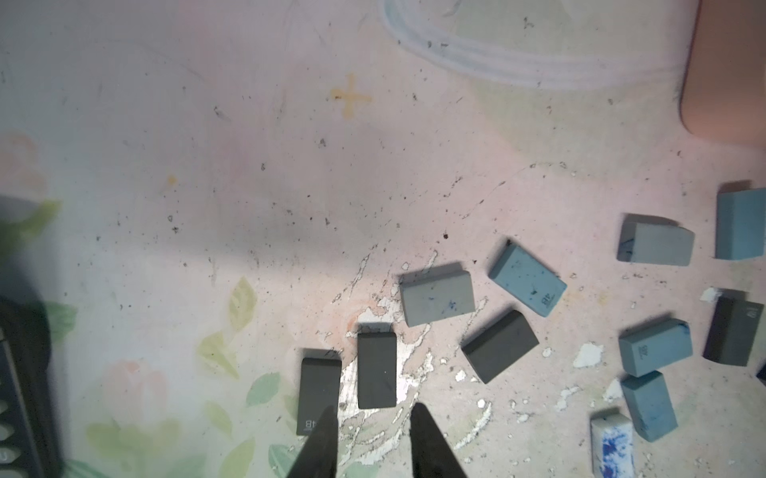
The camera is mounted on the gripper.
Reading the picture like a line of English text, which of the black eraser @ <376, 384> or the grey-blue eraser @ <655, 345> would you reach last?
the grey-blue eraser
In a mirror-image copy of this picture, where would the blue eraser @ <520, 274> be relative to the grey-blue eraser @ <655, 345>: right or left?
right
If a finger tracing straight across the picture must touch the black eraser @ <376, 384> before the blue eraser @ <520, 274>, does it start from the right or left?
left
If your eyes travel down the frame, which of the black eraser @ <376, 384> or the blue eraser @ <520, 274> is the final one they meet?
the black eraser
